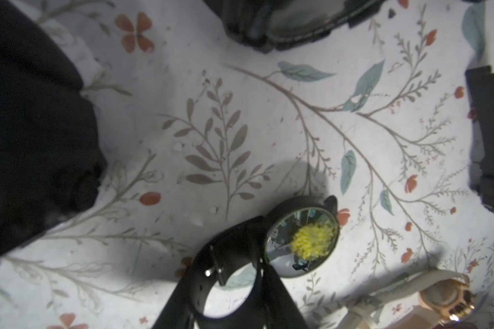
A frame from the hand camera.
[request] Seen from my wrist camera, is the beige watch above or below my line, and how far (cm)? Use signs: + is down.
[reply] 5.6
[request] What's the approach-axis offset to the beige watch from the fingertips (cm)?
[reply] 2.5
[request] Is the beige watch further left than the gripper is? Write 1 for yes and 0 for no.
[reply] 0
